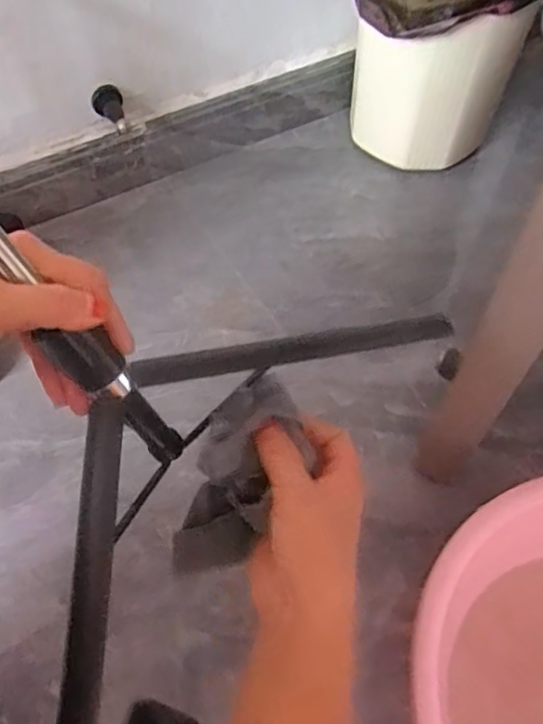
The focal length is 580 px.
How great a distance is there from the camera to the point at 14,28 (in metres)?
0.645

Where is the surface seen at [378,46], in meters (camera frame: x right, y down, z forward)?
(0.159, -0.477, 0.897)

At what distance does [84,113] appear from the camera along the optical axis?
78.6 cm

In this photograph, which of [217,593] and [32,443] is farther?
[32,443]

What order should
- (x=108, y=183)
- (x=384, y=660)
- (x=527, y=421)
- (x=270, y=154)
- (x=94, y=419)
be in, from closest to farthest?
1. (x=94, y=419)
2. (x=384, y=660)
3. (x=527, y=421)
4. (x=108, y=183)
5. (x=270, y=154)

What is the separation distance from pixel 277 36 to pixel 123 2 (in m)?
0.271

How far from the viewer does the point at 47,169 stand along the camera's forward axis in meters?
0.802

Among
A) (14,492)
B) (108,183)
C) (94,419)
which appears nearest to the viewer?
(94,419)

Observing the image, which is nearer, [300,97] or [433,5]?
[433,5]

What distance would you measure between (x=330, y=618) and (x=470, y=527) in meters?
0.245

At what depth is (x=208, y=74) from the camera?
2.846 feet

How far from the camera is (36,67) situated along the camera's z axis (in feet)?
2.264

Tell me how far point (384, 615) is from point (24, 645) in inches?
13.39

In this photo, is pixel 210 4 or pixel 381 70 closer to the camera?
pixel 210 4

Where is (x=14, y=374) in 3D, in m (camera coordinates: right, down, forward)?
(-0.313, 0.015, 0.686)

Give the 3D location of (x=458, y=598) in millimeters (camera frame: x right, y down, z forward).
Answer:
(166, 211, 537)

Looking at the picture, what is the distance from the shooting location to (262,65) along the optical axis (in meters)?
0.911

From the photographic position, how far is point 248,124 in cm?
95.2

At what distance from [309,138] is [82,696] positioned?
909mm

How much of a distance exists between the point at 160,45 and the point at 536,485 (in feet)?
2.333

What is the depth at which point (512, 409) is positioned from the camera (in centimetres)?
67.9

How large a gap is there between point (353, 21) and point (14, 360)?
728mm

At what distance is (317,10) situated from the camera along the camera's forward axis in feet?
2.927
